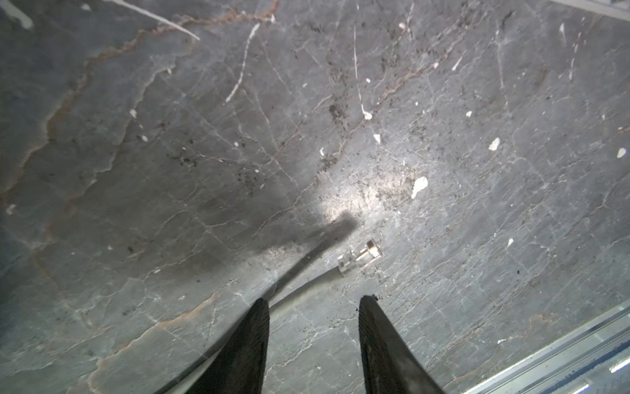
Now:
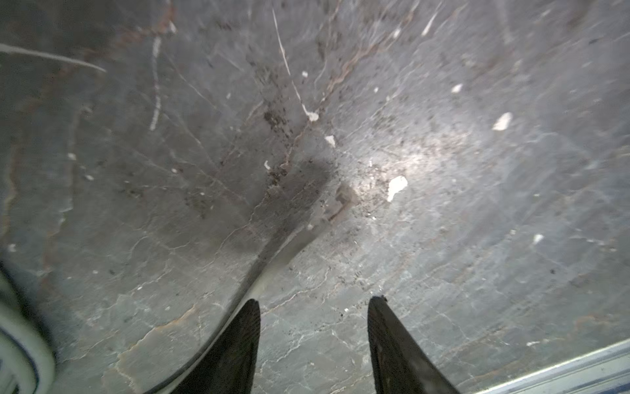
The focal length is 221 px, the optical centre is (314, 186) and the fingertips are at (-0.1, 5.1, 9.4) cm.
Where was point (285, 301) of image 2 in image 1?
[308, 293]
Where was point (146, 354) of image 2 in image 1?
[136, 360]
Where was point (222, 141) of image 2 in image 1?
[289, 123]
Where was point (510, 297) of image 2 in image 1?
[489, 294]
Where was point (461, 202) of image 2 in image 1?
[463, 205]
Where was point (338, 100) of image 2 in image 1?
[388, 106]
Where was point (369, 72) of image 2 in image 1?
[414, 89]
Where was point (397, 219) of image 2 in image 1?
[416, 215]
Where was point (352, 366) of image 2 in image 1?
[356, 369]
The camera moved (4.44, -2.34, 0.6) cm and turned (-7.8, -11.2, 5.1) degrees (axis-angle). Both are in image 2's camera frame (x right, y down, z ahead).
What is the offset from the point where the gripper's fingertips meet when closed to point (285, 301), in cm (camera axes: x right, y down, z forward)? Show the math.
In image 1: (308, 293)
Lens distortion: small
Corrected for the turn = (308, 293) rotated by (7.8, 11.2, -5.1) degrees = (359, 258)
Shift in x = 359 - 285 = 74 px
Pixels from centre = 359 - 314 = 45 px
Depth = (focal length × move right - pixels from centre × move ahead) / shift = (221 × 4.44 - 45 × 0.6) / 74 = (981.24 - 27) / 74 = 954.24 / 74 = 12.9 cm
Right of the camera ≈ -1.7 cm
Down from the camera ≈ 6.3 cm
Offset = (right, down, depth) - fingertips = (-1.7, 6.3, 12.9) - (-0.1, 5.1, 9.4) = (-1.6, 1.2, 3.5) cm
Between the fingers? no
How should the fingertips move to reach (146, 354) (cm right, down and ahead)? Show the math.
In image 1: (136, 360)
Lens distortion: small
Corrected for the turn = (136, 360) rotated by (7.8, 11.2, -5.1) degrees = (221, 311)
Shift in x = 221 - 146 = 75 px
Pixels from centre = 221 - 314 = -93 px
Depth = (focal length × move right - pixels from centre × move ahead) / shift = (221 × 4.44 - (-93) × 0.6) / 75 = (981.24 - (-55.8)) / 75 = 1037.04 / 75 = 13.8 cm
Right of the camera ≈ -10.4 cm
Down from the camera ≈ 9.8 cm
Offset = (right, down, depth) - fingertips = (-10.4, 9.8, 13.8) - (-0.1, 5.1, 9.4) = (-10.3, 4.7, 4.4) cm
Between the fingers? no
